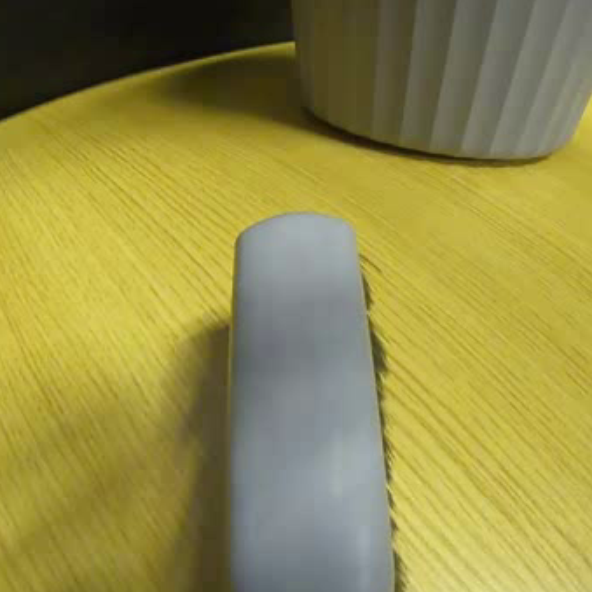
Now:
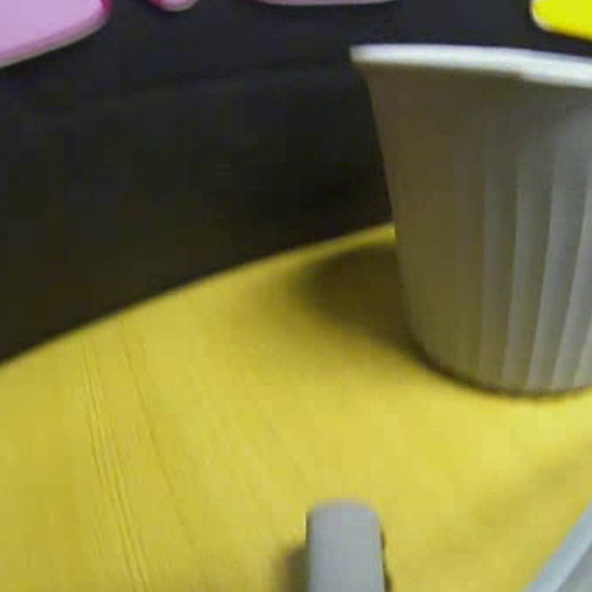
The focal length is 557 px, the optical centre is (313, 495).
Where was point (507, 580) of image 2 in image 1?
[501, 355]
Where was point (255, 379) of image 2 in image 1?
[110, 165]
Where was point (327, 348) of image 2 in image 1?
[201, 130]
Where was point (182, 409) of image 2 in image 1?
[14, 208]
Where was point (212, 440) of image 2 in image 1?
[53, 230]
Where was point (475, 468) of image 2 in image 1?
[420, 230]
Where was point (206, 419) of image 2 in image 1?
[46, 211]
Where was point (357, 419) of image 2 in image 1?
[249, 187]
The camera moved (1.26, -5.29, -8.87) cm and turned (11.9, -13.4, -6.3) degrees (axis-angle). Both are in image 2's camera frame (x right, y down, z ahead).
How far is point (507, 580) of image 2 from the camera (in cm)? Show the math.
Same point in image 1: (501, 355)
Lens distortion: too large to triangulate
Estimated depth ≈ 24.3 cm
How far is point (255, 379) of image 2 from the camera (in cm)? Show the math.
Same point in image 1: (110, 165)
Lens distortion: too large to triangulate
Estimated depth ≈ 34.7 cm
